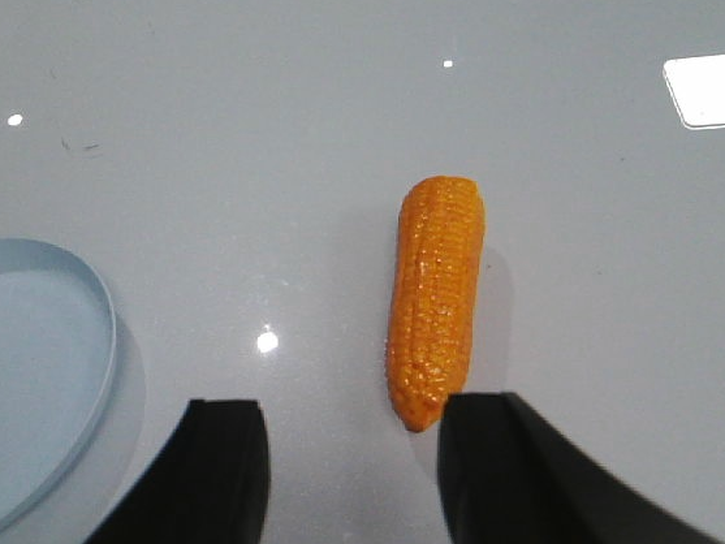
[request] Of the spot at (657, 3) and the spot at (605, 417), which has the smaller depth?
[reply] the spot at (605, 417)
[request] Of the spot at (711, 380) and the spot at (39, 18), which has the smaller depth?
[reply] the spot at (711, 380)
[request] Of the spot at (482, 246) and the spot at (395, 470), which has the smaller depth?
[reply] the spot at (395, 470)
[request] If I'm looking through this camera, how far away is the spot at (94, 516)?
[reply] around 0.294 m
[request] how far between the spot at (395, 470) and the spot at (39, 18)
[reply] around 0.512 m
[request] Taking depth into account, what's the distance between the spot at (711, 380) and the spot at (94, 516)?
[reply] around 0.289 m
